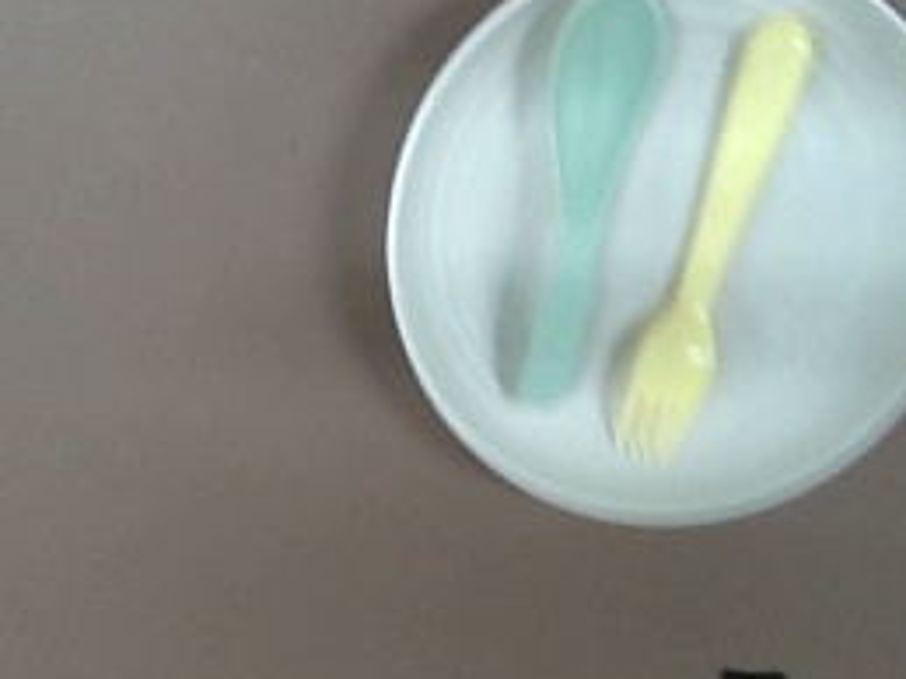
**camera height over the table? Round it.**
approx. 45 cm

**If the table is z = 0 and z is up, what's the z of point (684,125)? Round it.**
approx. 0 cm

